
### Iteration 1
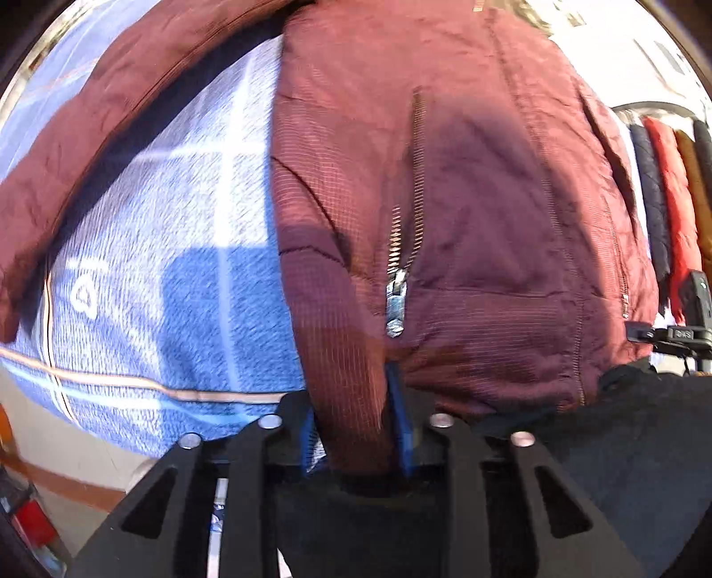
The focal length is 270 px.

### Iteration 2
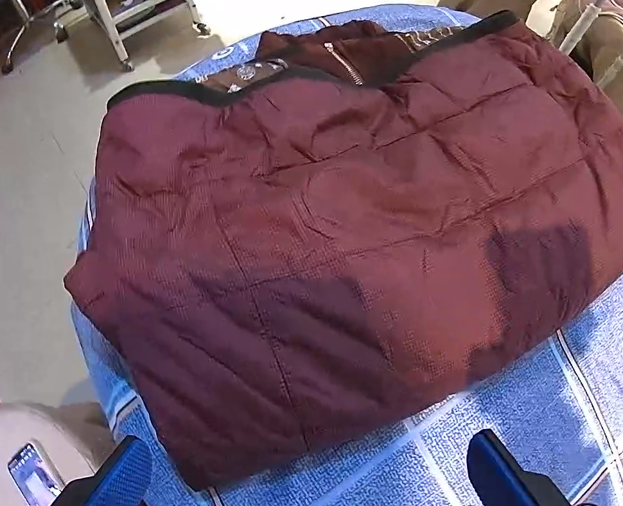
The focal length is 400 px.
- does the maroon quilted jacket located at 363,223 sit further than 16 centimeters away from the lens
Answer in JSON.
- {"estimate": true}
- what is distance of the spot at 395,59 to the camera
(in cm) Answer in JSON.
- {"estimate_cm": 34.5}
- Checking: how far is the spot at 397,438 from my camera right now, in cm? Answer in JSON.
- {"estimate_cm": 26.6}
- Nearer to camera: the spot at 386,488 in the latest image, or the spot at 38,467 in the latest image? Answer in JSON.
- {"estimate": "spot at 386,488 in the latest image"}
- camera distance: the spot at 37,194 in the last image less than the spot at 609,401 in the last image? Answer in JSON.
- {"estimate": false}
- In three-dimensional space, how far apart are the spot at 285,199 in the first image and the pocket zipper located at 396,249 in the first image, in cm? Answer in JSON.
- {"estimate_cm": 5.7}
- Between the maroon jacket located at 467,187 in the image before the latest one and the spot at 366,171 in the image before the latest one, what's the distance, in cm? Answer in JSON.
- {"estimate_cm": 6.3}
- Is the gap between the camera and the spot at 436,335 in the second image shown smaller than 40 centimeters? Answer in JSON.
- {"estimate": true}
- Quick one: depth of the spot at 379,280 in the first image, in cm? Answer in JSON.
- {"estimate_cm": 12.6}
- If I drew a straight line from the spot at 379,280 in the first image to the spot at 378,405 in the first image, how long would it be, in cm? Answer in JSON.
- {"estimate_cm": 5.8}
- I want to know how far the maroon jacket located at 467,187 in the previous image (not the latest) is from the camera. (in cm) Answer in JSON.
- {"estimate_cm": 14.4}
